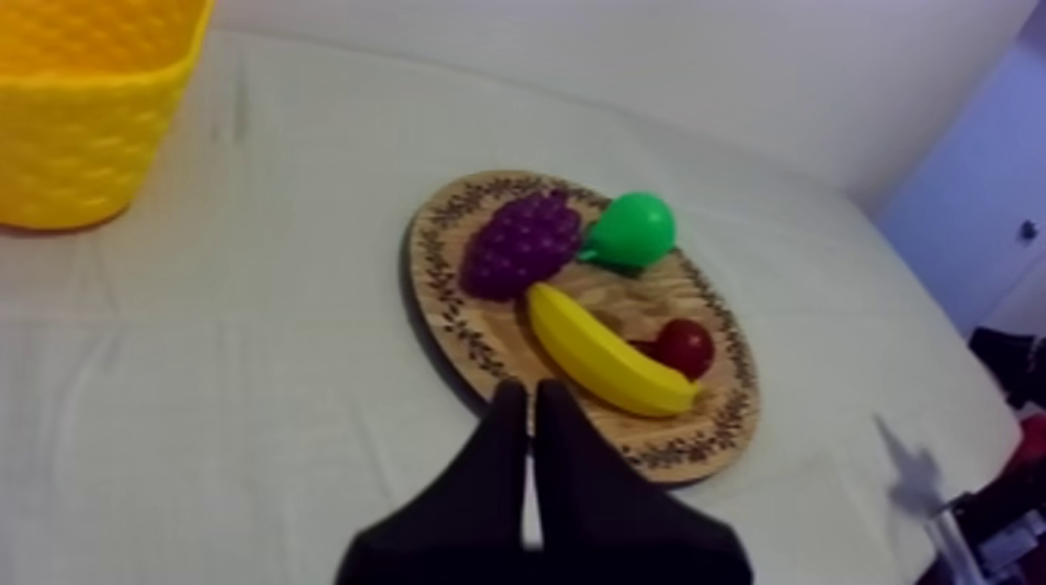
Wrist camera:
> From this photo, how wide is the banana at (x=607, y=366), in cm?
About 4.1cm.
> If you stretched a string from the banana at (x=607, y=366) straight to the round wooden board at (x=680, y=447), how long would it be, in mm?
About 81mm.
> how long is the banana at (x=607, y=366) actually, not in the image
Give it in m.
About 0.129m.
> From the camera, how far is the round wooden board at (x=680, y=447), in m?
About 0.401m.
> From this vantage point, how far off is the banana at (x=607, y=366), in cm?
About 39.2cm.
